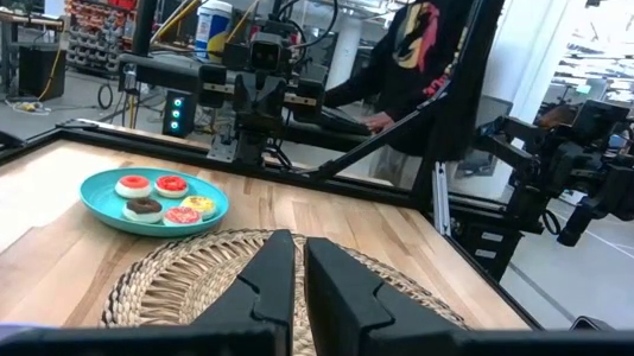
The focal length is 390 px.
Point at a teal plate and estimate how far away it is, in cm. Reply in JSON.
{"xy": [100, 185], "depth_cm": 44.9}
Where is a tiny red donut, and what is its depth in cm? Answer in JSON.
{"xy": [165, 184], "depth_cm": 47.4}
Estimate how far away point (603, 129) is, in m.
0.45
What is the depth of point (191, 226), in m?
0.39
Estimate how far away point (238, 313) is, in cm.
6.1
